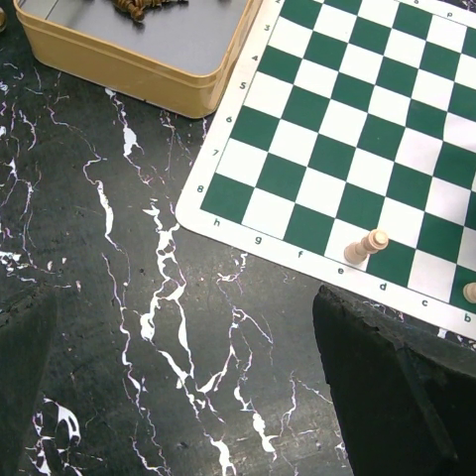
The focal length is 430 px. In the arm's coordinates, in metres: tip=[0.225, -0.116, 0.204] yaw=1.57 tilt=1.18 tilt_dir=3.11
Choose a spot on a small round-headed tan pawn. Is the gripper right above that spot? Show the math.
Small round-headed tan pawn: pixel (372, 243)
Where the gripper would land: (167, 338)
Error right in the picture: about 0.150 m
Error up in the picture: about 0.066 m
Picture right, in the arm's axes = (cos(yaw), sin(yaw)) = (cos(1.57), sin(1.57)) = (0.001, 1.000)
Picture up, in the arm's axes = (-sin(yaw), cos(yaw)) = (-1.000, 0.001)
Move = error right * picture right + error up * picture up = 0.150 * (0.001, 1.000) + 0.066 * (-1.000, 0.001) = (-0.066, 0.150) m
Target = tip + move = (0.225, -0.116) + (-0.066, 0.150) = (0.159, 0.034) m
Distance to move = sqrt((-0.066)^2 + 0.150^2) = 0.164 m
Lined up (within 0.02 m)? 0.164 >= 0.02, so no
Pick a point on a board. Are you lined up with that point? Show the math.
Board: pixel (401, 103)
Where the gripper would land: (167, 338)
Error right in the picture: about 0.219 m
Error up in the picture: about 0.218 m
Picture right, in the arm's axes = (cos(yaw), sin(yaw)) = (cos(1.57), sin(1.57)) = (0.001, 1.000)
Picture up, in the arm's axes = (-sin(yaw), cos(yaw)) = (-1.000, 0.001)
Move = error right * picture right + error up * picture up = 0.219 * (0.001, 1.000) + 0.218 * (-1.000, 0.001) = (-0.218, 0.219) m
Target = tip + move = (0.225, -0.116) + (-0.218, 0.219) = (0.007, 0.103) m
Distance to move = sqrt((-0.218)^2 + 0.219^2) = 0.309 m
Lined up (within 0.02 m)? 0.309 >= 0.02, so no
